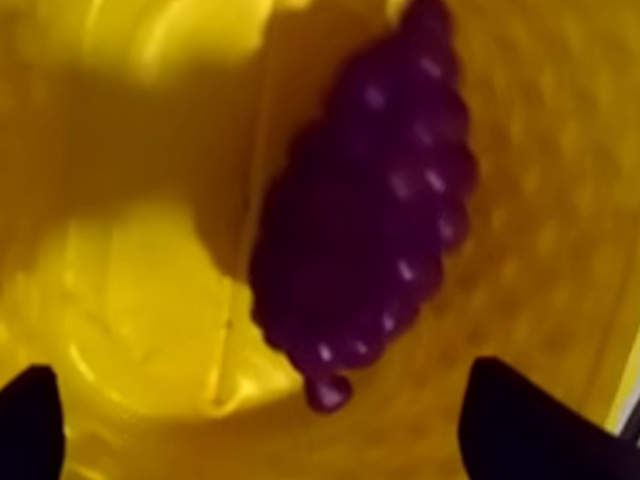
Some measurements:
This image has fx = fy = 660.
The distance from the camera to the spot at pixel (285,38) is 21 cm.
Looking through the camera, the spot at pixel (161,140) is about 22 cm away.
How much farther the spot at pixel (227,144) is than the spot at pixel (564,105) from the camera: 5 cm.
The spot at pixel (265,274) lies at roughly 21 cm from the camera.
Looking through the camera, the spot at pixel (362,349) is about 20 cm away.
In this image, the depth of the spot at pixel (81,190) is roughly 22 cm.
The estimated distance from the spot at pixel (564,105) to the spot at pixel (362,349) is 10 cm.
